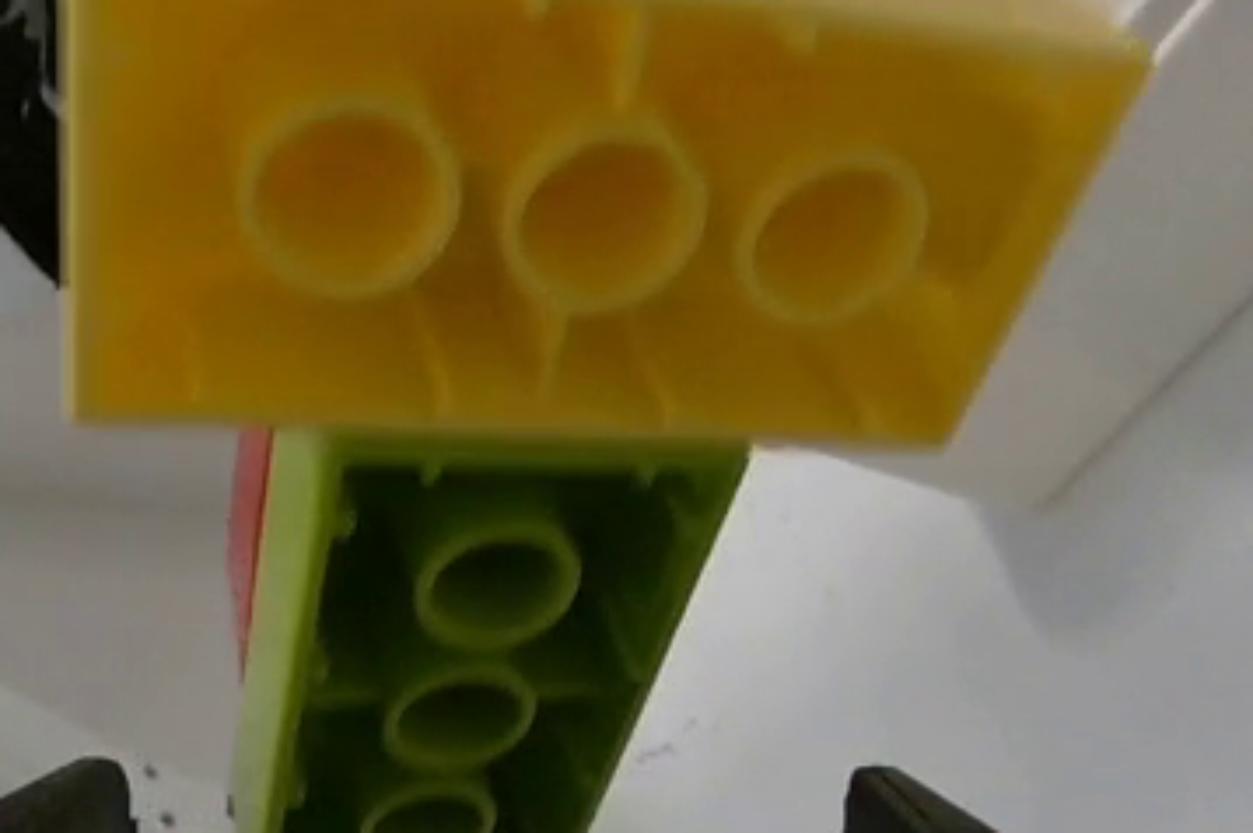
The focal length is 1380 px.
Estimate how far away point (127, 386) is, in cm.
8.2
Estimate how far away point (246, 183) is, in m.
0.07
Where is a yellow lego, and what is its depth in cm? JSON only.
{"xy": [470, 134], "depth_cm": 7.6}
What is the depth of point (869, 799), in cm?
13.7
